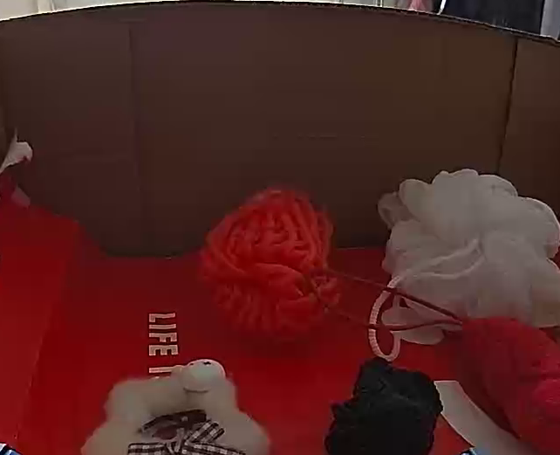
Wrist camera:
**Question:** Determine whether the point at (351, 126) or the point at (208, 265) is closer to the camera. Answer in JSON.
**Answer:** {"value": "point at (208, 265)"}

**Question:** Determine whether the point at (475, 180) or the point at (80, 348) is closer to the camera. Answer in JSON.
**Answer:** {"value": "point at (80, 348)"}

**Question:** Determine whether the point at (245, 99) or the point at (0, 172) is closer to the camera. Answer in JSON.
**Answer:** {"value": "point at (0, 172)"}

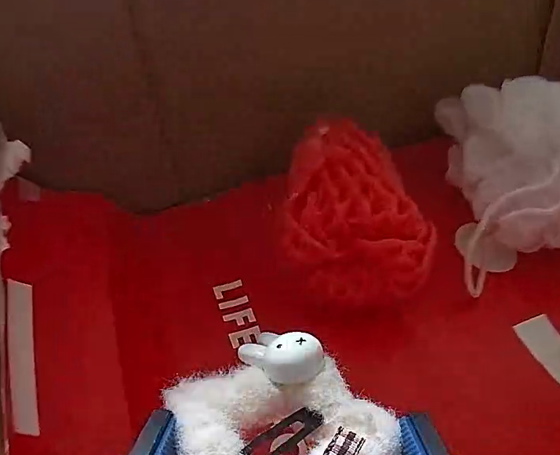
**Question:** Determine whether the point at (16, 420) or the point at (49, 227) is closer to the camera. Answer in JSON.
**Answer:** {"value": "point at (16, 420)"}

